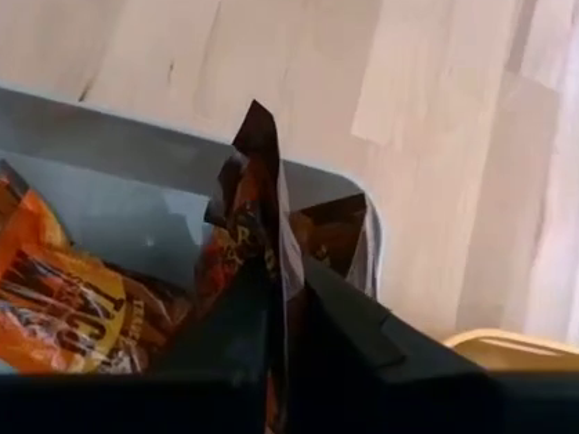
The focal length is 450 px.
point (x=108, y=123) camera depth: 14.6 centimetres
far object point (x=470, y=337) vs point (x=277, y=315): point (x=470, y=337)
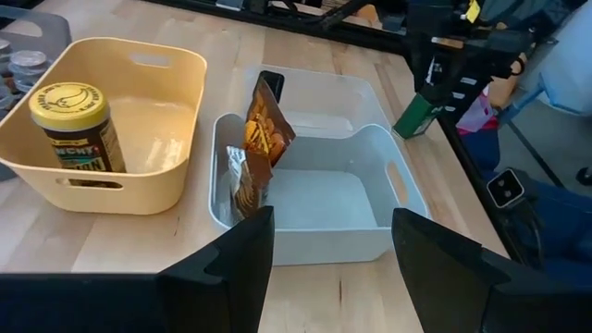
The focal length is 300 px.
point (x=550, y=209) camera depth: 68.5 centimetres
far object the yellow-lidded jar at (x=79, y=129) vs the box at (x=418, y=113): the box
